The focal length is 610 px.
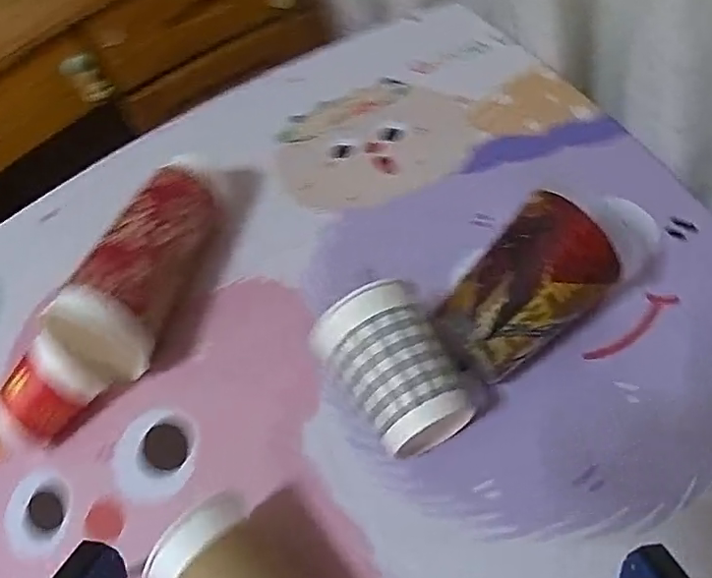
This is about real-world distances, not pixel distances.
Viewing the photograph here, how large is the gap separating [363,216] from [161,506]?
27.6 centimetres

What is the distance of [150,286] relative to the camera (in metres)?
0.427

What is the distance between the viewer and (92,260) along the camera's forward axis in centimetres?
42.2

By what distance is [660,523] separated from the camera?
1.020 ft

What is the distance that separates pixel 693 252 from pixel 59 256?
57.8 cm

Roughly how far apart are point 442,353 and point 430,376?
21 mm

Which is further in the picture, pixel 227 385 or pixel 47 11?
pixel 47 11

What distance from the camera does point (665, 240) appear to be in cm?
42.5

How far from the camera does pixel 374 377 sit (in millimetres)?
344

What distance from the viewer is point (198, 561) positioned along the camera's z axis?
0.294 metres

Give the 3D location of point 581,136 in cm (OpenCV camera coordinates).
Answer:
(20.0, -14.2, 50.6)

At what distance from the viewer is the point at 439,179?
0.506 metres

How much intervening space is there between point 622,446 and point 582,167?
0.813 feet

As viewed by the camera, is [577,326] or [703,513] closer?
[703,513]

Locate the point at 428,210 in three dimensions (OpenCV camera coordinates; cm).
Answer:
(5.8, -6.4, 48.8)

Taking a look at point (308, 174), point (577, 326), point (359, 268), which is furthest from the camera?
point (308, 174)

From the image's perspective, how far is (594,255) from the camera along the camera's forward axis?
347 millimetres

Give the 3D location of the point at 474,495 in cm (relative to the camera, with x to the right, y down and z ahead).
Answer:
(7.2, 12.5, 34.8)

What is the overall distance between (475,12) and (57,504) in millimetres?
673

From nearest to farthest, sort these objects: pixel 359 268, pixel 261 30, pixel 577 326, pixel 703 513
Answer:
pixel 703 513 < pixel 577 326 < pixel 359 268 < pixel 261 30

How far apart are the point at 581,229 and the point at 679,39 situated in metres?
0.185

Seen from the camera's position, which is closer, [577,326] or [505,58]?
[577,326]

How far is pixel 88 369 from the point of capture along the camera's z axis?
40.9cm
